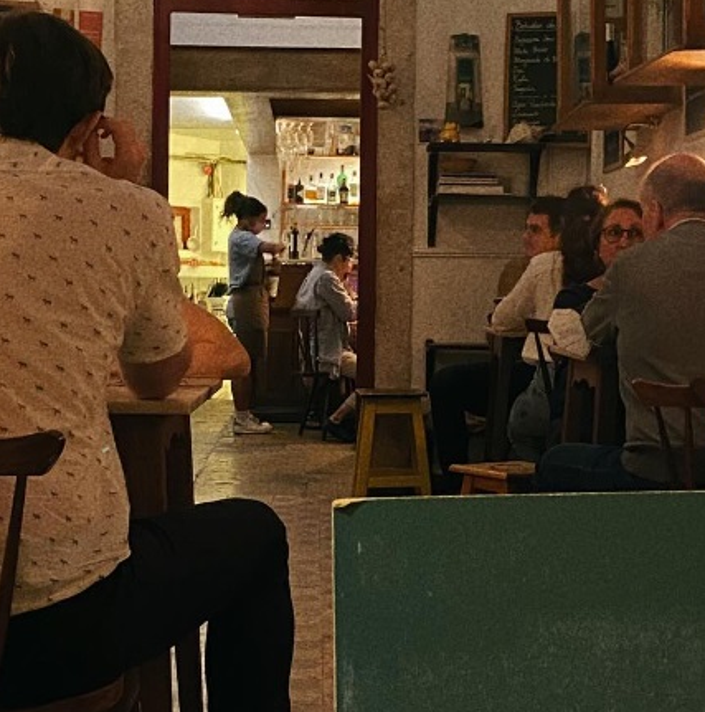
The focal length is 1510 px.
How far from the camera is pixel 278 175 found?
1350 centimetres

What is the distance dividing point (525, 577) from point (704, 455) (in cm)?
302

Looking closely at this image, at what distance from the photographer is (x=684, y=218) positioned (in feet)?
12.6

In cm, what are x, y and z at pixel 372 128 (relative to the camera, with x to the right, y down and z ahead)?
(11, -128, 848)

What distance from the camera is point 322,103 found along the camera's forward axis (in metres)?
12.6

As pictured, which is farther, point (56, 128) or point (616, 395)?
point (616, 395)

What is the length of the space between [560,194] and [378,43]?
1327 millimetres

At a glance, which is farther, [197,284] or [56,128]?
[197,284]

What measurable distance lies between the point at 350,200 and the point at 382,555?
1253cm

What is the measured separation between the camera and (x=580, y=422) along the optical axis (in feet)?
16.6

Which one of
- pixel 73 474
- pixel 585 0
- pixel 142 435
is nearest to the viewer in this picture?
pixel 73 474

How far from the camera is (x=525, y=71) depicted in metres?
8.40

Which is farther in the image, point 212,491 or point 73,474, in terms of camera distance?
point 212,491

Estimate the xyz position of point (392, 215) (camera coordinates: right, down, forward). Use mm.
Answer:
(222, -786, 8465)

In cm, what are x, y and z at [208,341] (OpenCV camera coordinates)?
(-24, -3, 257)

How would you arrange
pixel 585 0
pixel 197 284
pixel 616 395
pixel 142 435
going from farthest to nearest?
pixel 197 284 → pixel 585 0 → pixel 616 395 → pixel 142 435

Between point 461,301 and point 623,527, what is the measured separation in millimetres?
7884

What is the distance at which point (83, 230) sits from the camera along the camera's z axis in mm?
2038

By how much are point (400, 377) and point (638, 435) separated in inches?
190

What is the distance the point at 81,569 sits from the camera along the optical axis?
6.66 feet

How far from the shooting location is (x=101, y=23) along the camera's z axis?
828 cm

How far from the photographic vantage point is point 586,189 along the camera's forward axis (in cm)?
562

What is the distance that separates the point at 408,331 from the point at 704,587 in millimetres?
7857
